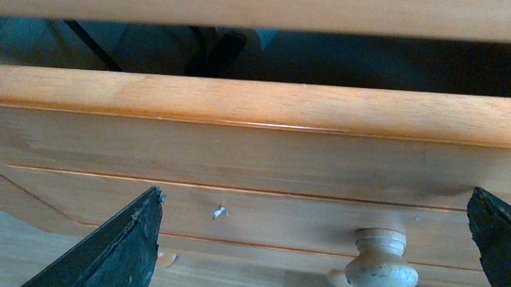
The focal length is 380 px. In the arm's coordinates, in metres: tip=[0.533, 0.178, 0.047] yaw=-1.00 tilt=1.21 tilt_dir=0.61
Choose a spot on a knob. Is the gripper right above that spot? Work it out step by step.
Knob: at (380, 261)
Going straight down, the gripper lands at: (306, 196)
Error right in the image ≈ 0.022 m
Error up in the image ≈ -0.009 m
Image right, in the arm's axes = (cos(yaw), sin(yaw)) = (cos(-1.00), sin(-1.00)) = (0.540, -0.841)
Image up, in the arm's axes = (-sin(yaw), cos(yaw)) = (0.841, 0.540)
Move = error right × image right + error up × image up = 0.022 × (0.540, -0.841) + (-0.009) × (0.841, 0.540) = (0.004, -0.023) m
New position = tip + move = (0.533, 0.178) + (0.004, -0.023) = (0.537, 0.155) m
Distance to move = √(0.004² + (-0.023)²) = 0.023 m
Lined up (within 0.02 m)? 0.023 ≥ 0.02, so no
